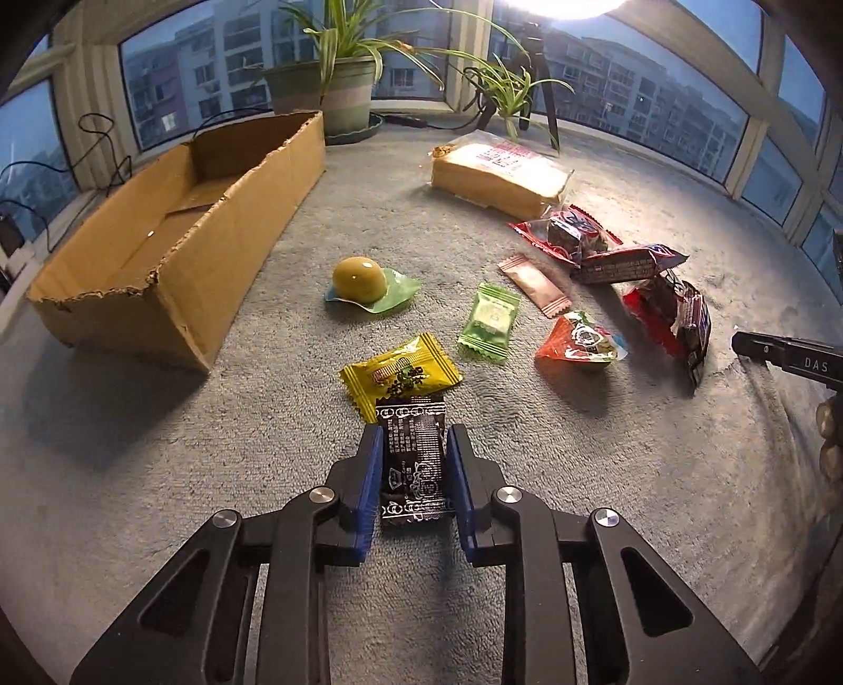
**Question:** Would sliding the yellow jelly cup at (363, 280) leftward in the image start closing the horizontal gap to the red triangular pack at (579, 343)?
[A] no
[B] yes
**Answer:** A

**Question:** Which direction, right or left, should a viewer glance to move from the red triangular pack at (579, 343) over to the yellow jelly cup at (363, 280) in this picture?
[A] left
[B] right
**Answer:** A

